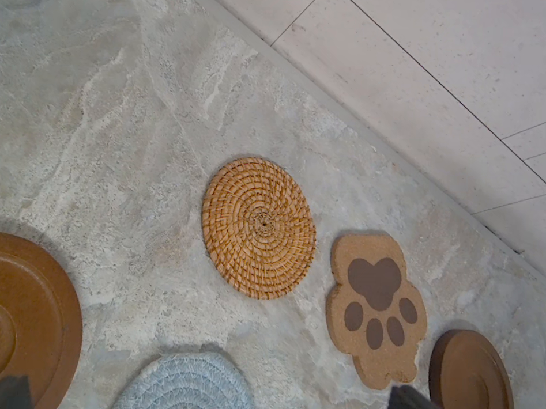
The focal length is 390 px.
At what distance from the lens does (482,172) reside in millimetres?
483

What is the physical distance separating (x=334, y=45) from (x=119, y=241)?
0.901 ft

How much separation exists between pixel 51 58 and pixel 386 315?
34.1 cm

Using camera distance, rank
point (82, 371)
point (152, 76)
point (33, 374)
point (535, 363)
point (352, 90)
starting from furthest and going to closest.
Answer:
point (535, 363) > point (352, 90) > point (152, 76) > point (82, 371) > point (33, 374)

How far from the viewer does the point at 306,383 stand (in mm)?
315

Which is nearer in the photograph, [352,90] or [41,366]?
[41,366]

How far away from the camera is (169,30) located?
31.2 centimetres

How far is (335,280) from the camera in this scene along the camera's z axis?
357 mm

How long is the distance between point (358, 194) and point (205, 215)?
0.175 metres

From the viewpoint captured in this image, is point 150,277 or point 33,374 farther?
point 150,277

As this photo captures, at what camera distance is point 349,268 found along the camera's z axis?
0.361 metres

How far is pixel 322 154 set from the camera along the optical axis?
15.15 inches

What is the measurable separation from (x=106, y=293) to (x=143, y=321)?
30 mm

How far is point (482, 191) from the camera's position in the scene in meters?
0.509

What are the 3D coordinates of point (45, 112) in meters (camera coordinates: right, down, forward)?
(-0.155, -0.058, 0.238)

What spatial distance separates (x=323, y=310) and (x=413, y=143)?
0.759 ft

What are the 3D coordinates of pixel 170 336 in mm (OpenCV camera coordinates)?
(-71, 82, 259)

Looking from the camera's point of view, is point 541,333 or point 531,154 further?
point 541,333

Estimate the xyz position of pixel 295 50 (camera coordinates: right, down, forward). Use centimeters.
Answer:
(2.0, -15.1, 40.5)

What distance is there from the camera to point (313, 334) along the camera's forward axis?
330mm

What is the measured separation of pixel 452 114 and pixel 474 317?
7.99 inches

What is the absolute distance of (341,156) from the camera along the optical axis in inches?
15.73

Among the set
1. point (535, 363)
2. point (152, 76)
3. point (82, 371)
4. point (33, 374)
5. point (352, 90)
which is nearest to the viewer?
point (33, 374)
